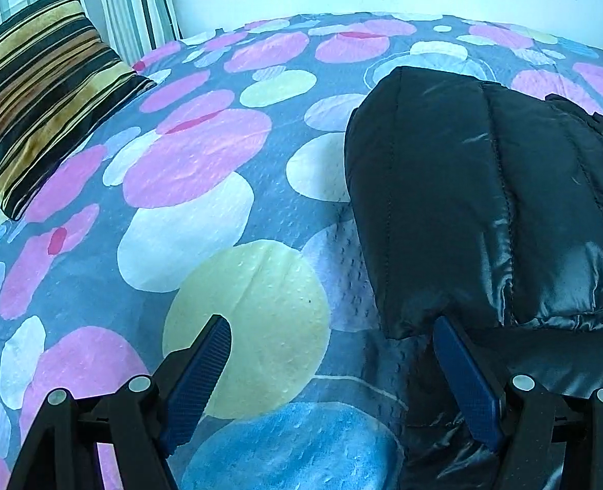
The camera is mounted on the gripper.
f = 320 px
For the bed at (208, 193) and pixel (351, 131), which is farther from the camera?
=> The bed at (208, 193).
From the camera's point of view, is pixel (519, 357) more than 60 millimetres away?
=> Yes.
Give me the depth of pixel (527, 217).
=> 10.4 centimetres.
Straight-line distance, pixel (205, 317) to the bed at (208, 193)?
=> 11.4 centimetres.
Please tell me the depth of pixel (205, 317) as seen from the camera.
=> 17.7 centimetres.
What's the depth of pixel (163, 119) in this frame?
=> 40.3 centimetres.
